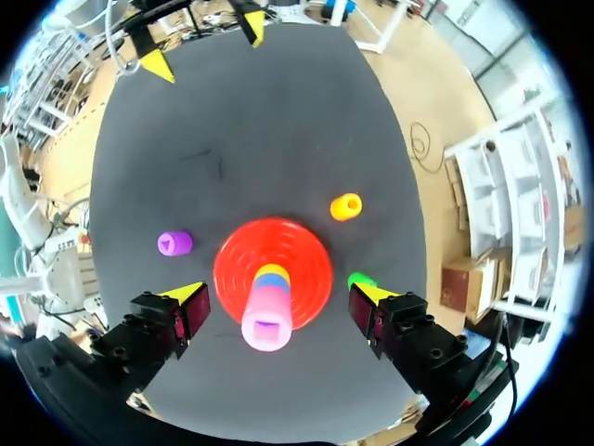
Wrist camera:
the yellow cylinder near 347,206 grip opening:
3.0 cm
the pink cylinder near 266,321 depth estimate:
12.5 cm
